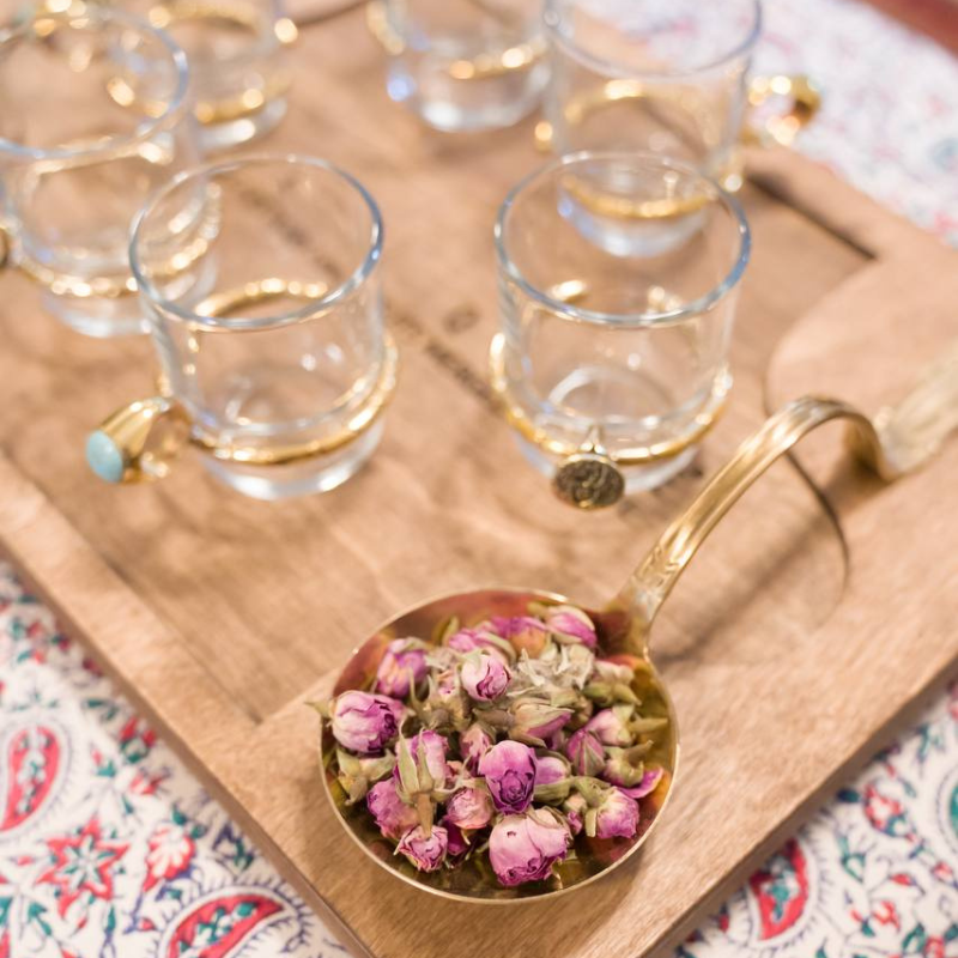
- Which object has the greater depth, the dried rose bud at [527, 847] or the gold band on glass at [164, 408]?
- the gold band on glass
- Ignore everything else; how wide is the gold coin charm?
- approx. 17 mm
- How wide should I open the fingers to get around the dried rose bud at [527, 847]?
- approx. 17 mm
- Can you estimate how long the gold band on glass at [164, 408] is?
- approx. 80 mm
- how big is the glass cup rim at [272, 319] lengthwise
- approx. 60 mm
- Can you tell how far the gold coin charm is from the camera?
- approx. 454 mm
